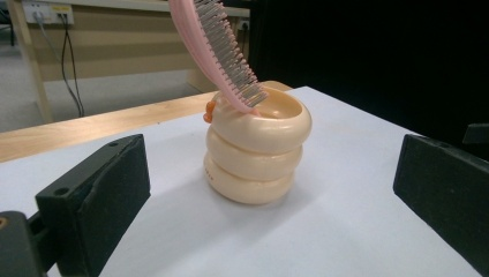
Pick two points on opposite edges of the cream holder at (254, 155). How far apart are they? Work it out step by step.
Actual size ≈ 12.5 cm
Opposite edges: (240, 201), (270, 88)
Size in pixels = √((270 − 240)² + (201 − 88)²) = 117 px
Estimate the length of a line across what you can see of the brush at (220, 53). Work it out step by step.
Actual size ≈ 3.1 cm
Opposite edges: (198, 65), (236, 46)
Size in pixels = √((236 − 198)² + (65 − 46)²) = 42 px
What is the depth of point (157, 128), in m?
0.36
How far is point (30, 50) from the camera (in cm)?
112.9
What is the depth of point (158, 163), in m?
0.30
